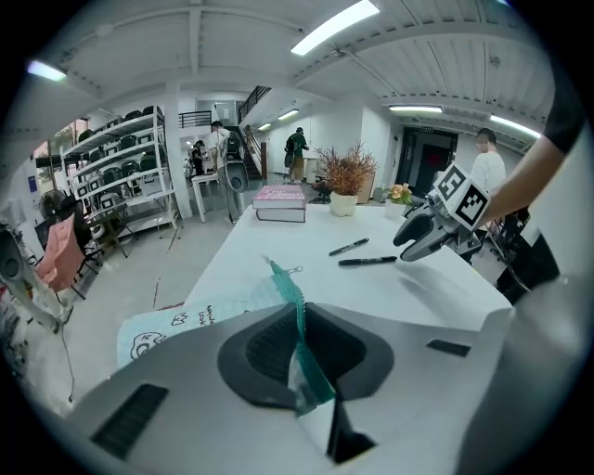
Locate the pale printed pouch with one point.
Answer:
(176, 319)

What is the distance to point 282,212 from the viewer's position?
0.437m

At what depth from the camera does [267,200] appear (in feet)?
1.348

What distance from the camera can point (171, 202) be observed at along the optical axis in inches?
78.84

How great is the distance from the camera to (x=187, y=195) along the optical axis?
2.189 meters

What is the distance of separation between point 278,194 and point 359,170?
0.280 metres

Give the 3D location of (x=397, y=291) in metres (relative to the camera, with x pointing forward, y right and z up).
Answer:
(0.211, 0.180, -0.099)

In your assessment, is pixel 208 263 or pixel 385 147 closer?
pixel 208 263

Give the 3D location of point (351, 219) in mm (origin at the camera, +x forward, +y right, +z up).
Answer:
(492, 196, 65)

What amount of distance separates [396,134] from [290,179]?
365.5cm

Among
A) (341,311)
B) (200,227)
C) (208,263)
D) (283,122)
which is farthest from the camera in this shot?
(283,122)

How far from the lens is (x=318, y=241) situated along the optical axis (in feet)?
1.169

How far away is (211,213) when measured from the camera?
2494mm

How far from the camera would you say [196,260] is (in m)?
1.352

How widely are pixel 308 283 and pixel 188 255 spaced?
69.30 inches

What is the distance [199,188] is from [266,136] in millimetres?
4952

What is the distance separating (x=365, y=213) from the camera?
0.553 m

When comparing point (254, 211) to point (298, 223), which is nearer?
point (298, 223)
